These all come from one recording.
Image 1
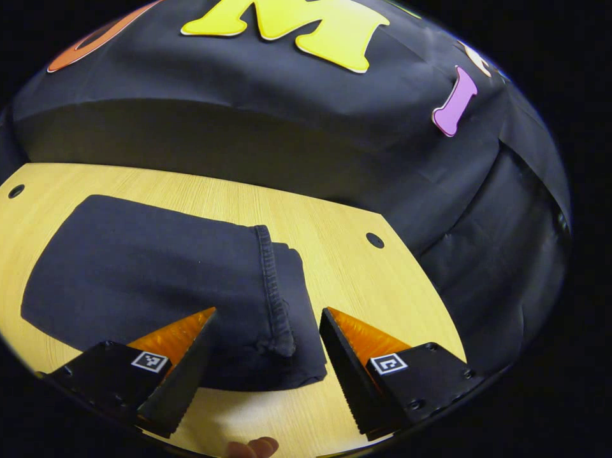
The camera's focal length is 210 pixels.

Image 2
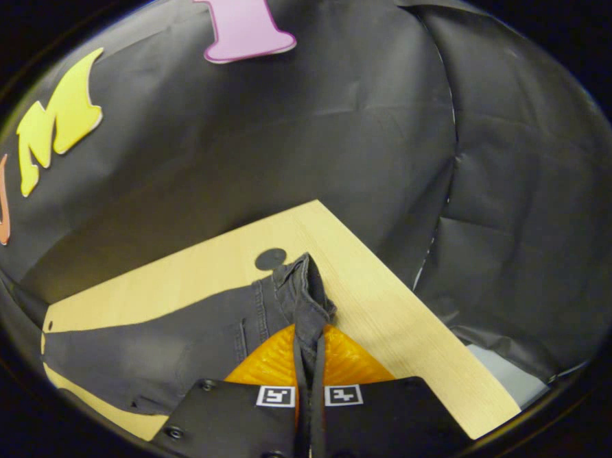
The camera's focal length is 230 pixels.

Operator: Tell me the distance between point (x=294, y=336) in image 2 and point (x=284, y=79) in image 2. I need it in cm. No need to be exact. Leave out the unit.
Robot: 43
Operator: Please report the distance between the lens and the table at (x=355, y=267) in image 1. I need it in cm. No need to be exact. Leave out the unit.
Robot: 37
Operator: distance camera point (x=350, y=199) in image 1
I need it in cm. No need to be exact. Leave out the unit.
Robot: 54
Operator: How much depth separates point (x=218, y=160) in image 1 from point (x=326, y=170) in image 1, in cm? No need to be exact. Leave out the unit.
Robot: 9
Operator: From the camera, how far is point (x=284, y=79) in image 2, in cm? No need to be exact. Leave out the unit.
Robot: 31
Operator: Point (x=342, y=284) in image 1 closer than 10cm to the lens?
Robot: No.
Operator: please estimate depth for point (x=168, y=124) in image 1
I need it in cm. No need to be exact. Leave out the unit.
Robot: 26
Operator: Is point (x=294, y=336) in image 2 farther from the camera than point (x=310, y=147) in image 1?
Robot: No.
